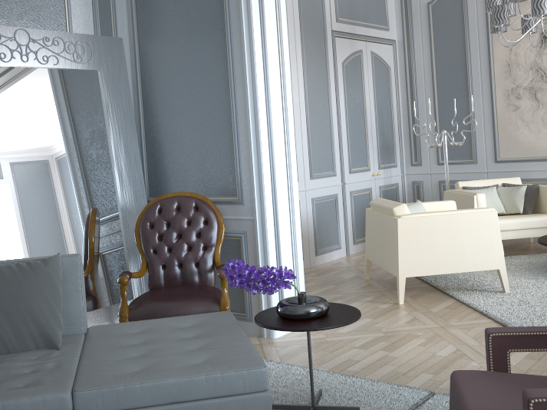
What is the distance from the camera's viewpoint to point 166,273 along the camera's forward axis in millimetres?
3741

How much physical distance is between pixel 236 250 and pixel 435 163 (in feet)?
12.1

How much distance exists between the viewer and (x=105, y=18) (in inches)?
161

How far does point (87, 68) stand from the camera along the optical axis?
3.92 meters

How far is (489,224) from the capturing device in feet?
14.5

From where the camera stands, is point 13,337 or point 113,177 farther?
point 113,177

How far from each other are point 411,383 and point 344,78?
381cm

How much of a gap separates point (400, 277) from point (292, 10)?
255 cm

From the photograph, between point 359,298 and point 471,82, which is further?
point 471,82

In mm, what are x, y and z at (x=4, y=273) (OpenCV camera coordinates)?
(-1008, 255, 2539)

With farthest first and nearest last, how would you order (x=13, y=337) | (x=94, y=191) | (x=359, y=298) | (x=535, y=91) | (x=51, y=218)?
(x=535, y=91) > (x=359, y=298) > (x=94, y=191) > (x=51, y=218) > (x=13, y=337)

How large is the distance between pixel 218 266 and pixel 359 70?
11.2 ft

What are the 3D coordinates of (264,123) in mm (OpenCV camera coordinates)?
(-51, -452, 3724)

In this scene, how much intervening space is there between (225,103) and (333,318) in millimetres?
1654

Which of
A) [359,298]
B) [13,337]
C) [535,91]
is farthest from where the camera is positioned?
[535,91]

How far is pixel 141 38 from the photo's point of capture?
4184mm

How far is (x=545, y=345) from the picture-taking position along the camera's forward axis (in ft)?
6.66

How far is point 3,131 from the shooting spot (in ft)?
11.4

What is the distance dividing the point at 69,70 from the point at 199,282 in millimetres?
1420

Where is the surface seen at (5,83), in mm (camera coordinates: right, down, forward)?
(-1411, -637, 3510)

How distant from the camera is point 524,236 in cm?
563

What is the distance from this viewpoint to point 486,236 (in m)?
4.43
